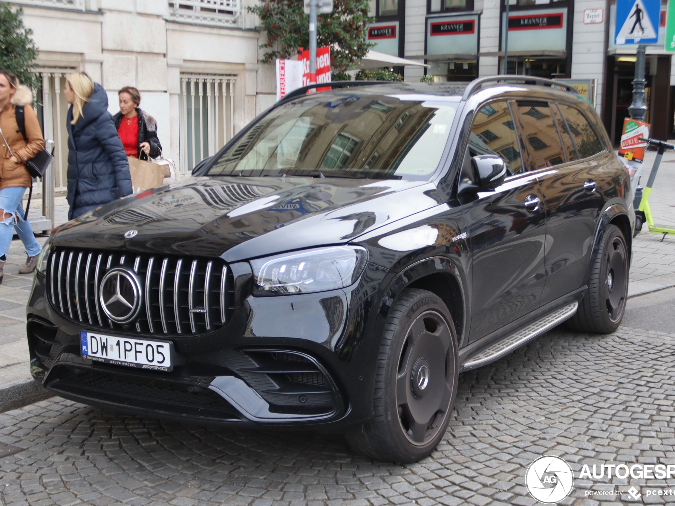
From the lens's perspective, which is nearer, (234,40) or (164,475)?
(164,475)

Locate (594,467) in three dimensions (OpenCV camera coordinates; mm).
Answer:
(1121, 933, 3580)

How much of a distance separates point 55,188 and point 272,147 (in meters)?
7.63

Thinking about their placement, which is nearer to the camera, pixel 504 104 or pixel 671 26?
pixel 504 104

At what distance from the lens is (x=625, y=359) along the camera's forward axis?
17.5ft

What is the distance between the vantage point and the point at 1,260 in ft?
22.5

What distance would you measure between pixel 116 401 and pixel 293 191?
1.26 metres

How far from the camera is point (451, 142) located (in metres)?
4.19

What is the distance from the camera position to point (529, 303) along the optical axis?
4.74 meters

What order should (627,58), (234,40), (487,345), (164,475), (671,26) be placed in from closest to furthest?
(164,475)
(487,345)
(671,26)
(234,40)
(627,58)

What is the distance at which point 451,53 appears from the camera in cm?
3177

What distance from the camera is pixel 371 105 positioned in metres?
4.61

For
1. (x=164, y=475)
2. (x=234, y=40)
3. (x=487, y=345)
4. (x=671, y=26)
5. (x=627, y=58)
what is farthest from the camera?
(x=627, y=58)

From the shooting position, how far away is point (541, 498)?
10.8 feet

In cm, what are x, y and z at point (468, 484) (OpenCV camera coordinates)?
(54, 96, 340)

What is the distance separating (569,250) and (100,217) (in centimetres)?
293

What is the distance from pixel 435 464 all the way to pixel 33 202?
8973mm

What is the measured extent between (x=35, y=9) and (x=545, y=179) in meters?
8.29

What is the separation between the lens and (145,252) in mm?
3319

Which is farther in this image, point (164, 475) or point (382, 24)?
point (382, 24)

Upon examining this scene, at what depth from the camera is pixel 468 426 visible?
408 centimetres

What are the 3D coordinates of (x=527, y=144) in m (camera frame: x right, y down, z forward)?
(1.14, -0.65, 4.91)

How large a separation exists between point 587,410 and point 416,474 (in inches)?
50.5
